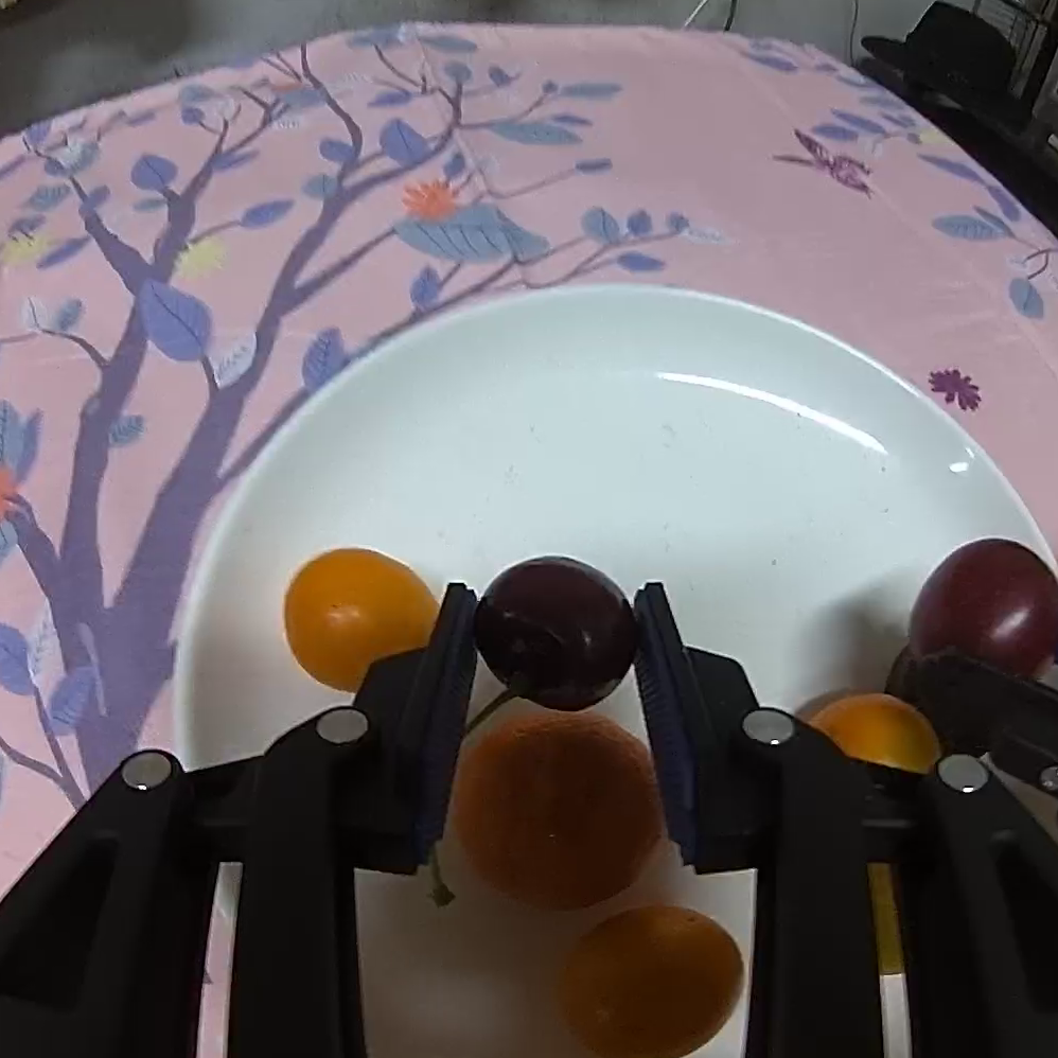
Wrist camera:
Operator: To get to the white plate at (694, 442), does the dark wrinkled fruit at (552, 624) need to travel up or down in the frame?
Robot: Up
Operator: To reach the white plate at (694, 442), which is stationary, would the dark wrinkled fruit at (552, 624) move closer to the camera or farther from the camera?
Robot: Farther
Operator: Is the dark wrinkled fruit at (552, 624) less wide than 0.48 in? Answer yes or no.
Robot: No
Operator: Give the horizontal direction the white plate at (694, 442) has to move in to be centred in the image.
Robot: Left
